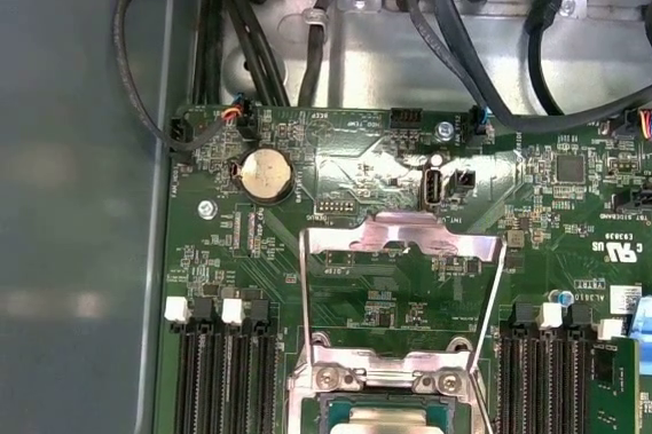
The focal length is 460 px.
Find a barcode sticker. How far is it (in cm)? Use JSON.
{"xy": [625, 297], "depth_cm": 18.0}
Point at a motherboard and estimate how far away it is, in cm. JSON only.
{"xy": [368, 260], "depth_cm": 18.0}
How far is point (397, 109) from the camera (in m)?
0.18
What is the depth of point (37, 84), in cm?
11.3
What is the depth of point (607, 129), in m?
0.18
